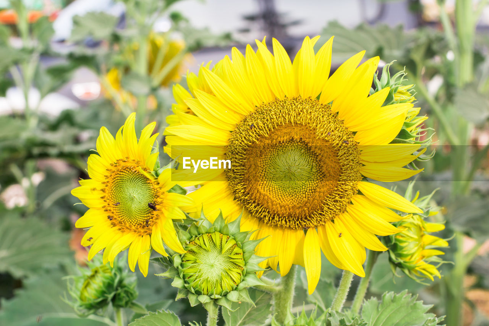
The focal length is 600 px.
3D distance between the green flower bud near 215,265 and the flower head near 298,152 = 10 cm
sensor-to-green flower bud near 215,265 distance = 43 cm
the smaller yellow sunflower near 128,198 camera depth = 43 cm
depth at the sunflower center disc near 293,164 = 45 cm
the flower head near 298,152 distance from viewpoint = 45 cm
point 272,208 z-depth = 45 cm
